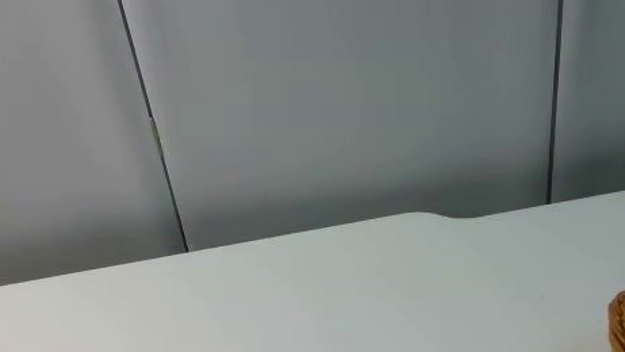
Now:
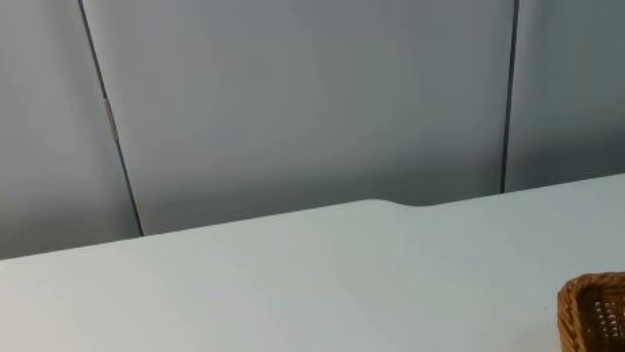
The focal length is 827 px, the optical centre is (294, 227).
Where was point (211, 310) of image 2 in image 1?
[257, 324]
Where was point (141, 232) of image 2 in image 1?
[186, 247]
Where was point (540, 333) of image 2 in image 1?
[591, 346]
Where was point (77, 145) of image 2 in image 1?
[124, 162]
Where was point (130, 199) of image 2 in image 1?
[175, 215]
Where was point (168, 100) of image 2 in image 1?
[212, 117]
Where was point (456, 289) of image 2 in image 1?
[504, 301]
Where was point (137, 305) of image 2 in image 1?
[184, 319]
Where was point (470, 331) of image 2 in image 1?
[518, 343]
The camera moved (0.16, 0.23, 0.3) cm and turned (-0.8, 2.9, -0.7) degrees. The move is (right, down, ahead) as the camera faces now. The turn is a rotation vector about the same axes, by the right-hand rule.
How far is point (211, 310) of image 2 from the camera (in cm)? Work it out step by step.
Same point in image 1: (257, 324)
Lens distortion: small
Without the rotation = (257, 324) rotated by (0.8, -2.9, 0.7) degrees = (214, 312)
Shift in x = 214 − 211 = 3 px, too small to triangulate
Estimated depth ≈ 74.4 cm
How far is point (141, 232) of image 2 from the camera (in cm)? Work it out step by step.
Same point in image 1: (186, 247)
Lens distortion: small
Without the rotation = (186, 247) rotated by (0.8, -2.9, 0.7) degrees = (143, 234)
Shift in x = 143 − 141 = 2 px, too small to triangulate
Estimated depth ≈ 92.6 cm
